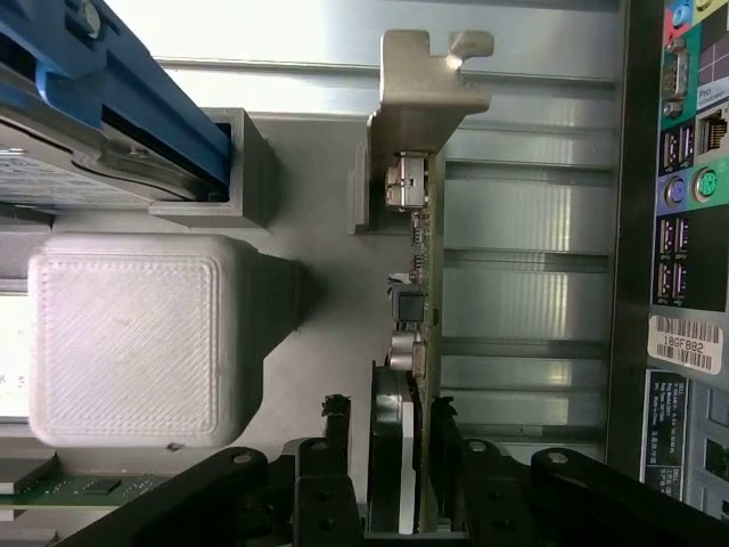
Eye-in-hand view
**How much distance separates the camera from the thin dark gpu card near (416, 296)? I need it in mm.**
Roughly 126 millimetres from the viewpoint.

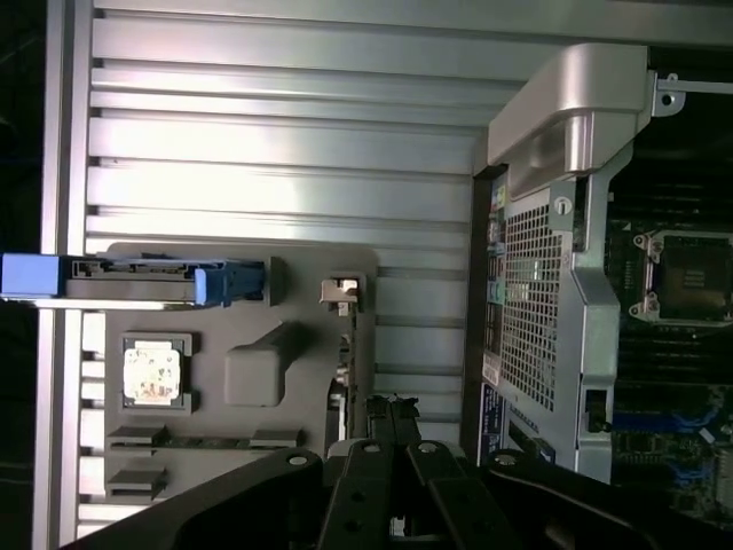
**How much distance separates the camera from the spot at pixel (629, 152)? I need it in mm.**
Roughly 219 millimetres from the viewpoint.

